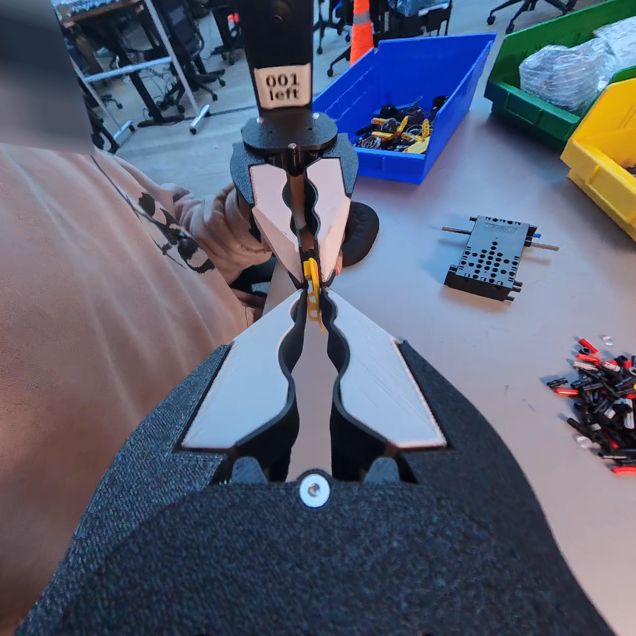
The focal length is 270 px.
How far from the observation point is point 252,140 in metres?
0.20

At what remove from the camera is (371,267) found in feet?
1.18

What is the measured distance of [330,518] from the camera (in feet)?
0.16

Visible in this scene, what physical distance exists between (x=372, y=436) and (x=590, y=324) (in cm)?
32.9

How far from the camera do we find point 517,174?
405 mm

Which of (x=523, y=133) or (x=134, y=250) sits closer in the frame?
(x=134, y=250)

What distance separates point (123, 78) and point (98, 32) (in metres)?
1.76

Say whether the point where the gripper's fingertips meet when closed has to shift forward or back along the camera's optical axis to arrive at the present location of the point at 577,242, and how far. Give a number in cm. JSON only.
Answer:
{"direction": "forward", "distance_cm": 16.8}

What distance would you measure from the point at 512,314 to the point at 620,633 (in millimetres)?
235

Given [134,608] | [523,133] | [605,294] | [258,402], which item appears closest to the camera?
[134,608]

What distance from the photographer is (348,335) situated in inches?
3.93

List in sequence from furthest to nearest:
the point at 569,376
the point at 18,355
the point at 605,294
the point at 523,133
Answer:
the point at 523,133
the point at 605,294
the point at 569,376
the point at 18,355

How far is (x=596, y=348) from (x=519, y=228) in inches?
6.00

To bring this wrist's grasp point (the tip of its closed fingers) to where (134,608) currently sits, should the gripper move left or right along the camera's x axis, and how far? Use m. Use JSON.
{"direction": "left", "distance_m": 0.026}

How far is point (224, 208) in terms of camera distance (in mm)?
322

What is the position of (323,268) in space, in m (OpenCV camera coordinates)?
(0.003, -0.029, 0.154)

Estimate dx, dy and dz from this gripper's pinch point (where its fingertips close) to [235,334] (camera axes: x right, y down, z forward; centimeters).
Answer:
(-9.9, 3.4, 16.8)

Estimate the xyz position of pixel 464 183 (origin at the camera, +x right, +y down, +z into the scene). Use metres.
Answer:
(0.229, -0.210, 0.416)

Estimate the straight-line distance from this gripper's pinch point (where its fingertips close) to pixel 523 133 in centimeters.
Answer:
55.2

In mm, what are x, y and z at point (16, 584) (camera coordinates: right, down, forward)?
(-176, 155, 156)

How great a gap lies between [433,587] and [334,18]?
3.46m

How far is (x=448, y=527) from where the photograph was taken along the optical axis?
47 mm

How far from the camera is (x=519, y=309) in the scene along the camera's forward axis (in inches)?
11.39

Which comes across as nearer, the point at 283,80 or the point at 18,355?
the point at 18,355

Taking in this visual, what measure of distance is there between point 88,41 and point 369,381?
4678mm

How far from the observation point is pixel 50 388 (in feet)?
0.57

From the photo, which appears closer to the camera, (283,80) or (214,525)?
(214,525)
